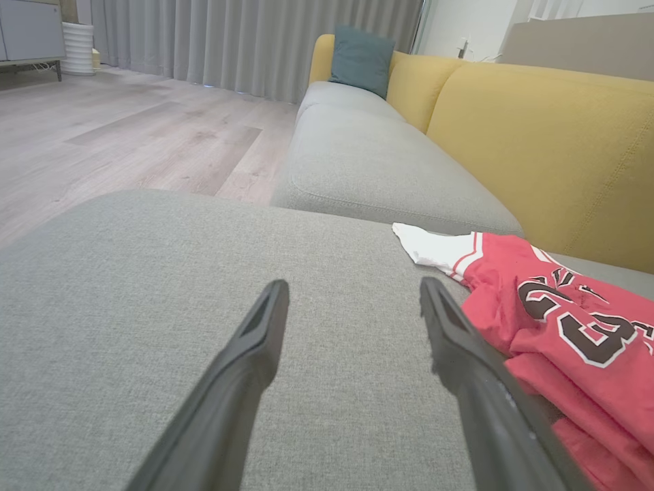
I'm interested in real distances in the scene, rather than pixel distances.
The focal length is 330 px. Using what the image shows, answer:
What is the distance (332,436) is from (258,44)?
3821 millimetres

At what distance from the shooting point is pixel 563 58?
118.4 cm

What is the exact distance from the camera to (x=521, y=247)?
1.407 ft

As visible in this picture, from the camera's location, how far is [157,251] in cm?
33.5

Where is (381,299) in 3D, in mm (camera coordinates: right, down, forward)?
(53, 52, 315)

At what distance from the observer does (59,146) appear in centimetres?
147.3

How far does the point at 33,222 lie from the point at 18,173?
0.382 metres

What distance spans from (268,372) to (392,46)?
300.7cm

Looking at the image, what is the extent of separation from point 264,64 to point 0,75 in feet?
6.730

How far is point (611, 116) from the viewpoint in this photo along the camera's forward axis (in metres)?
0.605

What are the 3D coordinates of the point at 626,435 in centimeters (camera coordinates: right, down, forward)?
(19.2, 12.2, 18.6)

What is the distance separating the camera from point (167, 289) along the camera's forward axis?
0.946ft

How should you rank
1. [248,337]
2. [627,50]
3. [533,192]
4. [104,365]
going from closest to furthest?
[248,337], [104,365], [533,192], [627,50]

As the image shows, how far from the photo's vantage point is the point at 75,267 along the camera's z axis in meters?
0.302

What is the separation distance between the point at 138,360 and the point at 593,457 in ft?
1.013

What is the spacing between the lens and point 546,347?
212mm

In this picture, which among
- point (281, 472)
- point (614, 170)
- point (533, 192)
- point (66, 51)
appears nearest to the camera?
point (281, 472)

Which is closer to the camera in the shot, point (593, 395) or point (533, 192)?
point (593, 395)

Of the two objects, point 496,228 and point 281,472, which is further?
point 496,228

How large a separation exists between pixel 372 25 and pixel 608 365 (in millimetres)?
3812

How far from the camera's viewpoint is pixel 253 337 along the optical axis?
0.270 ft

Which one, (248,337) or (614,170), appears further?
(614,170)

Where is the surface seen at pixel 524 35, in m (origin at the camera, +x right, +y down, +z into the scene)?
(0.898, -0.957, 1.453)
